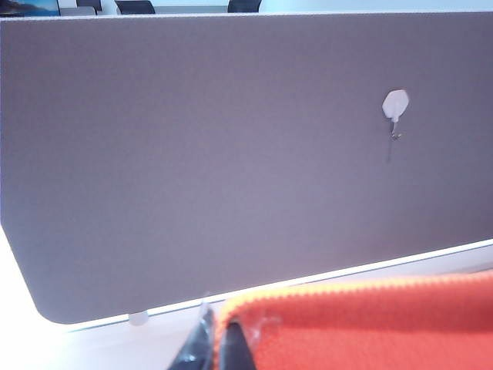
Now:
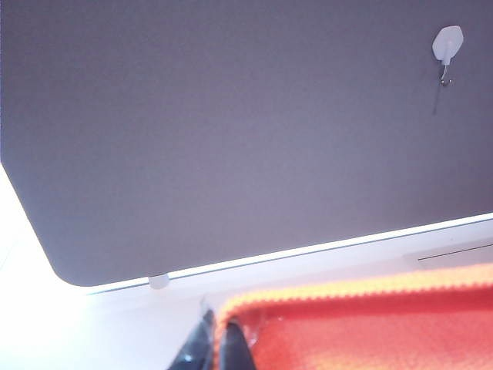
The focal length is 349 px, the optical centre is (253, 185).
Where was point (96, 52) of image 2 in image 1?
[90, 111]
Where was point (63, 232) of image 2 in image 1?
[49, 271]
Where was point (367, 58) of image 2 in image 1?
[327, 117]
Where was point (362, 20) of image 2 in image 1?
[321, 86]
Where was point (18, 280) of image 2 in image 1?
out of view
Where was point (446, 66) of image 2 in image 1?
[395, 123]
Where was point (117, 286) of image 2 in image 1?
[97, 323]
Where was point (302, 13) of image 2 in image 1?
[270, 80]
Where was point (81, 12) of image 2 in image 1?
[79, 79]
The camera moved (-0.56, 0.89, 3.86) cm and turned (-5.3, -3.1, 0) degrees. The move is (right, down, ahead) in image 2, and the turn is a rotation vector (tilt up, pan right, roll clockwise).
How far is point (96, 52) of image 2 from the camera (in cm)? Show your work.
Match in image 1: (90, 111)
Lens distortion: small
With the camera's turn undone = (90, 111) rotated by (5.3, 3.1, 0) degrees = (109, 79)
Disparity in y = 79 − 52 = 27 px
Pixels from centre = 79 − 185 = -106 px
Depth = (focal length × move down − pixels from centre × move ahead) / disparity = (349 × 0.89 − (-106) × 3.86) / 27 = (310.61 − (-409.16)) / 27 = 719.77 / 27 = 26.7 cm
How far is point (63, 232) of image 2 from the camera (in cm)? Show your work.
Match in image 1: (49, 271)
Lens distortion: small
With the camera's turn undone = (49, 271) rotated by (5.3, 3.1, 0) degrees = (77, 235)
Disparity in x = 77 − 63 = 14 px
Pixels from centre = 77 − 253 = -176 px
Depth = (focal length × move right − pixels from centre × move ahead) / disparity = (349 × (-0.56) − (-176) × 3.86) / 14 = (-195.44 − (-679.36)) / 14 = 483.92 / 14 = 34.6 cm
